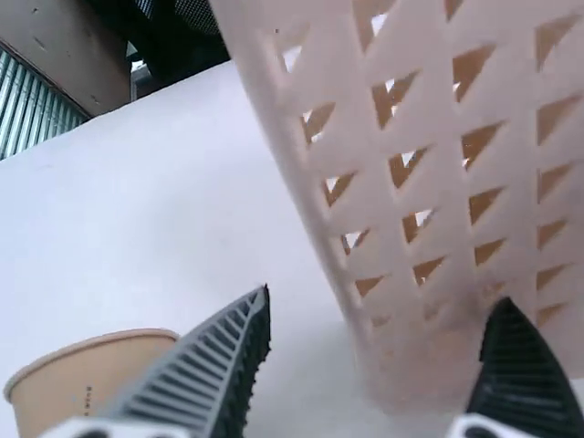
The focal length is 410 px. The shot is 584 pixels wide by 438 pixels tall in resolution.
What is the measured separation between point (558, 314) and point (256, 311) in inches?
3.64

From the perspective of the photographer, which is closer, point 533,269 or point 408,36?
point 408,36

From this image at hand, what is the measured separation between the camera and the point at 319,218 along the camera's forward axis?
0.101 metres

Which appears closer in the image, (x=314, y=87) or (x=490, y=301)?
(x=314, y=87)

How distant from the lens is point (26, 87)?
836 millimetres

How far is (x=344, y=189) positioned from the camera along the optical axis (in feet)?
0.321

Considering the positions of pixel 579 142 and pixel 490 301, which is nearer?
pixel 579 142

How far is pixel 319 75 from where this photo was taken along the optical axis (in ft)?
0.258

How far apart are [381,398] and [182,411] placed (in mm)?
128

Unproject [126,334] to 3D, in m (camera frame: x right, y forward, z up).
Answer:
(-0.068, 0.171, -0.047)

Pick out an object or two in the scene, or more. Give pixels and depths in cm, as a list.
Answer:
- brown paper cup (83,378): 15.7 cm

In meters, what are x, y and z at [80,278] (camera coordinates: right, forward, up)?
(-0.141, 0.277, -0.039)

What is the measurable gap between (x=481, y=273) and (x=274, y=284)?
0.442 feet

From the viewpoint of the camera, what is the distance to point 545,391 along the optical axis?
0.082 metres

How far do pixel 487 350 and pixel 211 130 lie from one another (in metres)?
0.262

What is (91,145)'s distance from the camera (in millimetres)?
348

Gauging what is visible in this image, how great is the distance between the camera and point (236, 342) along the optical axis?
10.0cm

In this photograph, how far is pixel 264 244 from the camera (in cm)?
24.7
